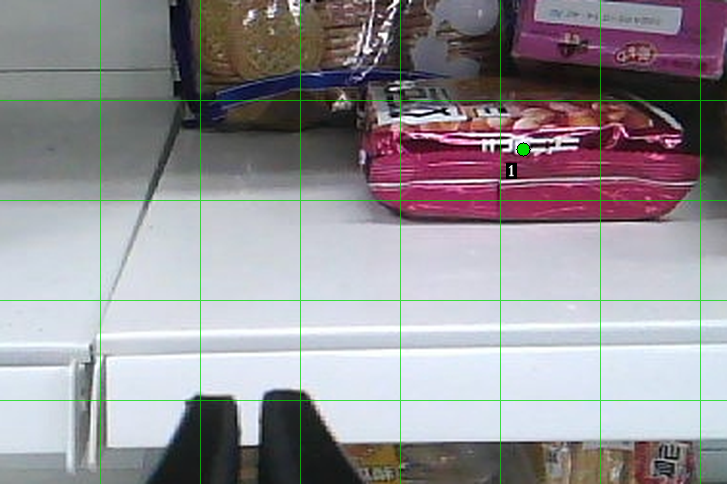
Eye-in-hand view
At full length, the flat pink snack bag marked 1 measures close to 0.119 m.
